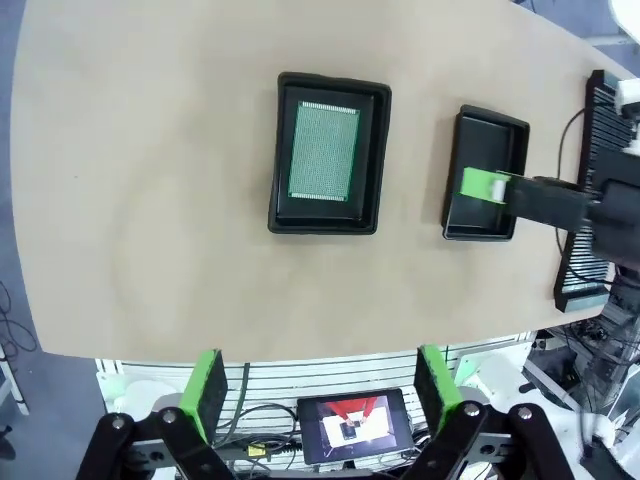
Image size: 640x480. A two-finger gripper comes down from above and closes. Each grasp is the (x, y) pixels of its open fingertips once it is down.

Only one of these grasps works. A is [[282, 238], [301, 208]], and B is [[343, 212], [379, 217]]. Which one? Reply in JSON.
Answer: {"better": "A", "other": "off_balance"}

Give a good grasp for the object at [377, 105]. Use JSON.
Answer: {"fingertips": [[351, 155], [393, 162]]}

